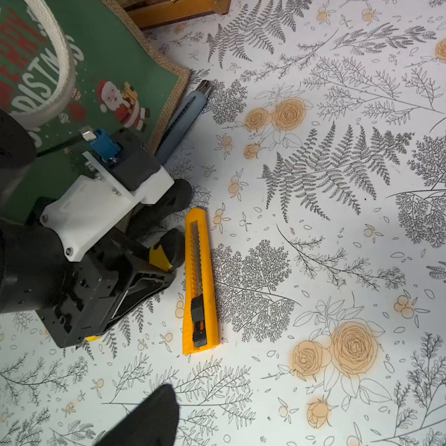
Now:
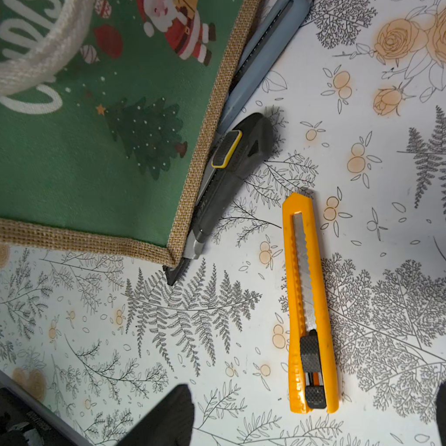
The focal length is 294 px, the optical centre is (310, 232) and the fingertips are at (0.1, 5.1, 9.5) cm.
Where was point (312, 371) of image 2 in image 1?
[197, 320]
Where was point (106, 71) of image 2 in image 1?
[73, 129]
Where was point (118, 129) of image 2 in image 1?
[76, 164]
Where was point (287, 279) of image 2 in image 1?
[186, 266]
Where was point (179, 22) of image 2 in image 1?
[124, 105]
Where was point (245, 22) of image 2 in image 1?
[170, 107]
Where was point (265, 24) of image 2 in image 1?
[179, 109]
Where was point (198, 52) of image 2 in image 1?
[137, 124]
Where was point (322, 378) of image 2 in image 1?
[204, 325]
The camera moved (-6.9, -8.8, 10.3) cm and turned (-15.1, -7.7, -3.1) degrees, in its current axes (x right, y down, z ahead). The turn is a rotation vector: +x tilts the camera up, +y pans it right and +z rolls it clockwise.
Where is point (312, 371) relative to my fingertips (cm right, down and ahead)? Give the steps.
Same point in image 1: (197, 320)
Lens distortion: small
With the camera's turn undone = (197, 320) rotated by (15.1, 7.7, 3.1) degrees = (242, 233)
Disparity in y = 233 - 371 = -138 px
Pixels from centre = 233 - 232 = 1 px
Depth = (focal length × move down - pixels from centre × move ahead) / disparity = (294 × (-8.8) - 1 × 10.3) / (-138) = (-2587.2 - 10.3) / (-138) = -2597.5 / (-138) = 18.8 cm
Right of the camera ≈ 0.1 cm
Down from the camera ≈ 8.3 cm
Offset = (right, down, depth) - fingertips = (0.1, 8.3, 18.8) - (0.1, 5.1, 9.5) = (0.0, 3.2, 9.3) cm
Between the fingers? no
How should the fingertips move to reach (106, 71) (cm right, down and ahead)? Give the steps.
Same point in image 1: (73, 129)
Lens distortion: small, but non-square pixels can throw off triangulation
Estimated depth ≈ 18.1 cm
Right of the camera ≈ -12.6 cm
Down from the camera ≈ -9.3 cm
Offset = (right, down, depth) - fingertips = (-12.6, -9.3, 18.1) - (0.1, 5.1, 9.5) = (-12.7, -14.4, 8.6) cm
Between the fingers? no
